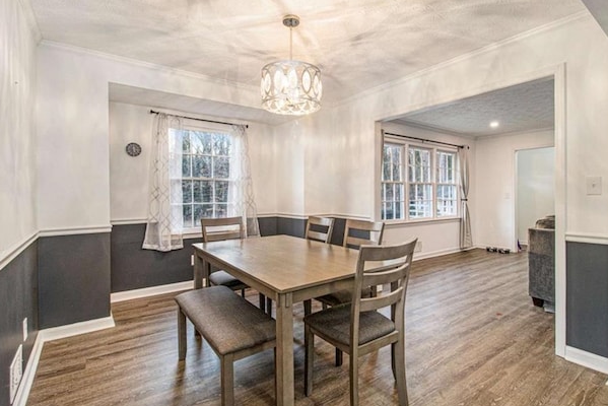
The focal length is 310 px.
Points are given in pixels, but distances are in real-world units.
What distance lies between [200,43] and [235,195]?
208 cm

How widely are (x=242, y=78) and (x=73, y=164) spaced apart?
1827 millimetres

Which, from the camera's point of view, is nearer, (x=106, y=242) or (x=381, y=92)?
(x=106, y=242)

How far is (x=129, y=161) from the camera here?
3585mm

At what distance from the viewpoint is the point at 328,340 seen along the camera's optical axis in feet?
5.48

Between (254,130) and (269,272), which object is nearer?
(269,272)

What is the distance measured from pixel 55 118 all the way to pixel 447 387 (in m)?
3.58

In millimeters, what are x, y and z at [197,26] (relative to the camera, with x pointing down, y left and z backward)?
(-1339, 808, -2340)

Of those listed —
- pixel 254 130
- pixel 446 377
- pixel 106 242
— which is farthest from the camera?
pixel 254 130

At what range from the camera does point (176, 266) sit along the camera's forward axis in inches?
151

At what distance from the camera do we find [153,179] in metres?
3.66

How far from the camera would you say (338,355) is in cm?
213

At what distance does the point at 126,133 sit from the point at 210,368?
278 centimetres

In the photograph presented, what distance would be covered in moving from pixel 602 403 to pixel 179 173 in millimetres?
4167

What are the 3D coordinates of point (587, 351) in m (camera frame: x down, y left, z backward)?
(1.04, -1.98, -2.15)

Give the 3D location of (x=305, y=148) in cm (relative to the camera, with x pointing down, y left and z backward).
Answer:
(-75, -2, -425)

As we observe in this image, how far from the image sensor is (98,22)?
7.59 ft

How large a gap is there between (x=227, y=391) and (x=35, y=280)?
2026 mm

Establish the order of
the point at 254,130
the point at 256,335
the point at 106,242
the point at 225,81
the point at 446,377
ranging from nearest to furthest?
1. the point at 256,335
2. the point at 446,377
3. the point at 106,242
4. the point at 225,81
5. the point at 254,130

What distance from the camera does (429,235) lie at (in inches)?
225

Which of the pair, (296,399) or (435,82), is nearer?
(296,399)

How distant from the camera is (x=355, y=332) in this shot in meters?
1.53

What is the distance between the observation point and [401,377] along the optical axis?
172cm
